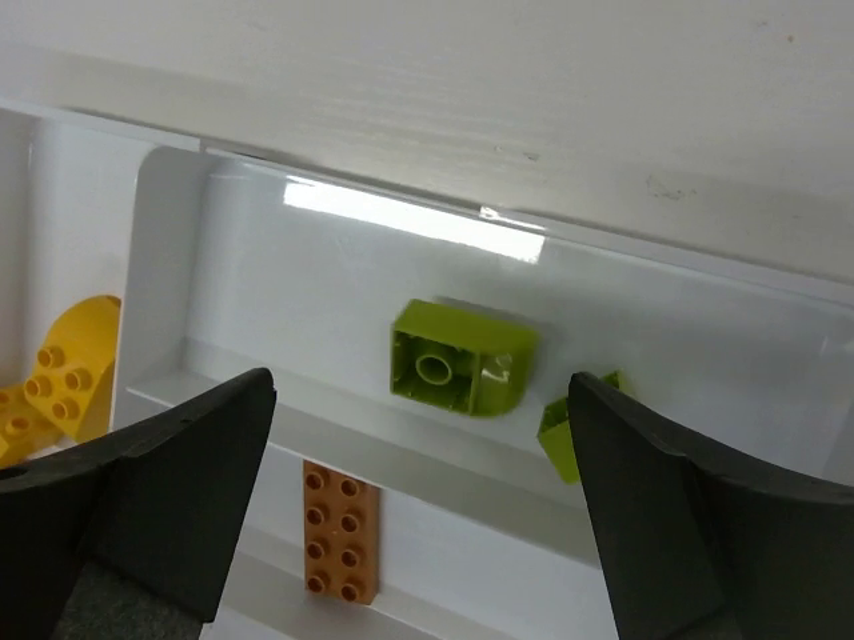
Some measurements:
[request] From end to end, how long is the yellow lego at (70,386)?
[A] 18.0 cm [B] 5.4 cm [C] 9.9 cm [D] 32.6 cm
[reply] B
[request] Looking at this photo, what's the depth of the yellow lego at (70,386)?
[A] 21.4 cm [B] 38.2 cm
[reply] A
